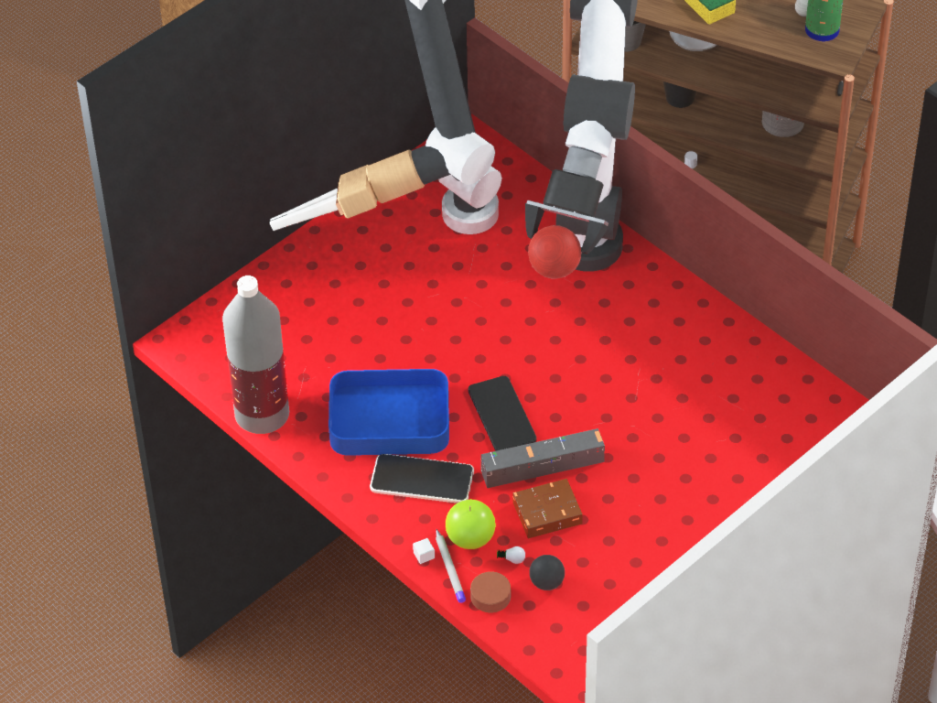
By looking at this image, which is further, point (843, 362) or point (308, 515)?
point (308, 515)

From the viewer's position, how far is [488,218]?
4.720 metres

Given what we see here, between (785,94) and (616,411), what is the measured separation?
1.182 m

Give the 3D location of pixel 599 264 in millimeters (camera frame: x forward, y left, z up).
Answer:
(4665, -218, 145)

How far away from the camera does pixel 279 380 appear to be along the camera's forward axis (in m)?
4.394

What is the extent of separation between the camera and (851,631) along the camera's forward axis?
4.615 meters

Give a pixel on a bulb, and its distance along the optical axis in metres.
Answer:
(512, 555), 4.276 metres

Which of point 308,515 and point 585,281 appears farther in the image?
point 308,515

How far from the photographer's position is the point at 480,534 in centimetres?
426.7

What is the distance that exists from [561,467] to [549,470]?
0.064 ft

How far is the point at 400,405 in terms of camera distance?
4.495 meters

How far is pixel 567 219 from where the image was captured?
4.612 m

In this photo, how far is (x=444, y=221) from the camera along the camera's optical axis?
4754 millimetres

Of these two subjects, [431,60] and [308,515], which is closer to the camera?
[431,60]

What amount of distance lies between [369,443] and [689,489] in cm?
50.7

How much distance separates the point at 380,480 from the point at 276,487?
2.688 feet

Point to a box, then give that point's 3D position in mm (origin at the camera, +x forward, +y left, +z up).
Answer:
(543, 458), at (4370, -116, -166)

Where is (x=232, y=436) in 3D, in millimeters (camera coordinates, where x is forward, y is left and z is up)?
(4492, 378, -136)

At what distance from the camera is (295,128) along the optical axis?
4.582 meters
